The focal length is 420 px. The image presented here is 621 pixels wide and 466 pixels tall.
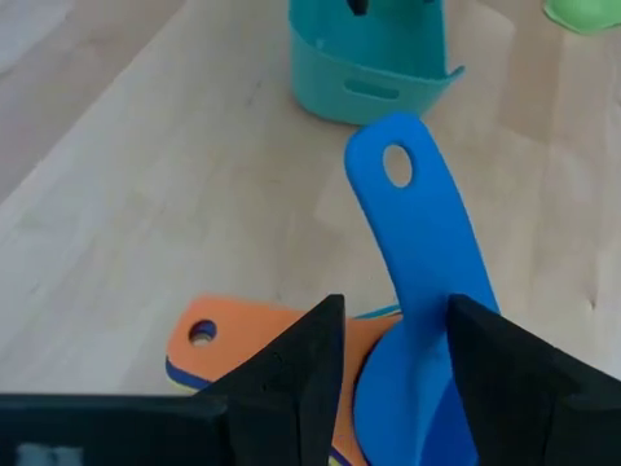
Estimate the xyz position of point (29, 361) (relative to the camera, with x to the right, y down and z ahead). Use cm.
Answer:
(-12.1, 5.6, 19.4)

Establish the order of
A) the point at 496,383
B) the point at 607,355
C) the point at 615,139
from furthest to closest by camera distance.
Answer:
the point at 615,139 > the point at 607,355 > the point at 496,383

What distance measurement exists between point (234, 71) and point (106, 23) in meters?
0.084

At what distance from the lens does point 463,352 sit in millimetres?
88

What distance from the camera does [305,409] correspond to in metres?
0.062

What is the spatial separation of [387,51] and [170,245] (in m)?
0.212

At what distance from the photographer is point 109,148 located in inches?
9.59

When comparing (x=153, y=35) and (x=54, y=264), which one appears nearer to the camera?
(x=54, y=264)

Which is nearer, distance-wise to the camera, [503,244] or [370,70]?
[370,70]

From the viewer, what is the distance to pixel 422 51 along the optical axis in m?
0.300

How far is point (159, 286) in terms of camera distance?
21.6 cm

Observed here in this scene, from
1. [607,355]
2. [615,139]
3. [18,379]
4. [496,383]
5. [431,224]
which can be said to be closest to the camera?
[496,383]

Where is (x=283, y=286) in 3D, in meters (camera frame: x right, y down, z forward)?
(-0.013, 0.029, 0.225)

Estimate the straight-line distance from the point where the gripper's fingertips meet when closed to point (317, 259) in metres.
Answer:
0.128

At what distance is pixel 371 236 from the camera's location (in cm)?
24.6

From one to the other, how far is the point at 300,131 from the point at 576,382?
0.233m

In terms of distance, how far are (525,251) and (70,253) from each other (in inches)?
10.22

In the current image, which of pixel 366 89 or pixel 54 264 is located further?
pixel 366 89

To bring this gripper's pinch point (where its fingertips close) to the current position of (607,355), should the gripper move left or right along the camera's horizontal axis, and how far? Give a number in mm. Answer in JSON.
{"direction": "right", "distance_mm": 160}

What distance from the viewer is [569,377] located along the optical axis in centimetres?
6.0

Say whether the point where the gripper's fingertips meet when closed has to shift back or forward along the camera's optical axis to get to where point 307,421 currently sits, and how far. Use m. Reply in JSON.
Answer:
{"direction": "back", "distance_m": 0.044}

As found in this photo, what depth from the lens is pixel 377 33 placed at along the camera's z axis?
1.043 ft

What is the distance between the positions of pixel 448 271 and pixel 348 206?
145 millimetres

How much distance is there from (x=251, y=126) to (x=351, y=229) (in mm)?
90

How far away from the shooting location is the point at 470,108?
30.4 cm

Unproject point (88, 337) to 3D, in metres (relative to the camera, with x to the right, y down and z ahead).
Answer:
(-0.100, 0.048, 0.201)

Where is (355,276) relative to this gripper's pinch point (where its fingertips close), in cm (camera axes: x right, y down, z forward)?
(0.4, 0.4, 12.6)
